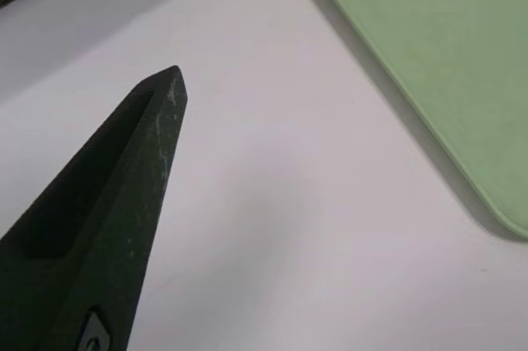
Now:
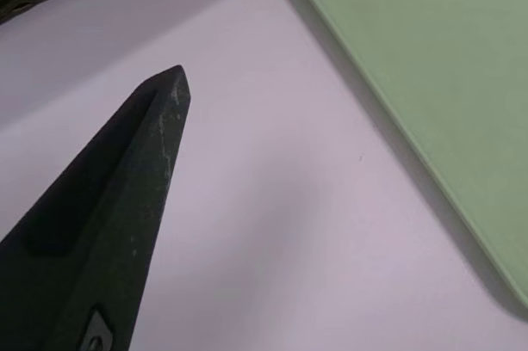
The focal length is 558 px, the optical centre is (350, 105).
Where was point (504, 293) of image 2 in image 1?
[484, 215]
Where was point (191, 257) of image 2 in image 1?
[205, 190]
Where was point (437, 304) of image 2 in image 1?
[425, 225]
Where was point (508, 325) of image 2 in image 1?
[488, 242]
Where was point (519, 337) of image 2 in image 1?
[498, 252]
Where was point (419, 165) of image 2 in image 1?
[407, 105]
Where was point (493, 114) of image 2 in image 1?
[473, 58]
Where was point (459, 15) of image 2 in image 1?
out of view
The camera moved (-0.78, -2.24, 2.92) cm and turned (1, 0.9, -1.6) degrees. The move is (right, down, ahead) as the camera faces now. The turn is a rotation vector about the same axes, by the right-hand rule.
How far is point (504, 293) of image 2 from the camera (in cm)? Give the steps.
In image 1: (484, 215)
Lens distortion: small
Corrected for the turn = (484, 215) rotated by (-1, -0.9, 1.6) degrees = (472, 228)
Parallax in y = 228 - 293 = -65 px
Pixels from centre = 228 - 105 = 123 px
Depth = (focal length * move down - pixels from centre * move ahead) / parallax = (558 * (-2.24) - 123 * 2.92) / (-65) = (-1249.92 - 359.16) / (-65) = -1609.08 / (-65) = 24.8 cm
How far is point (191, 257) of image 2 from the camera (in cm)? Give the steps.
In image 1: (205, 190)
Lens distortion: small
Corrected for the turn = (205, 190) rotated by (-1, -0.9, 1.6) degrees = (193, 196)
Parallax in y = 196 - 257 = -61 px
Pixels from centre = 196 - 105 = 91 px
Depth = (focal length * move down - pixels from centre * move ahead) / parallax = (558 * (-2.24) - 91 * 2.92) / (-61) = (-1249.92 - 265.72) / (-61) = -1515.64 / (-61) = 24.8 cm
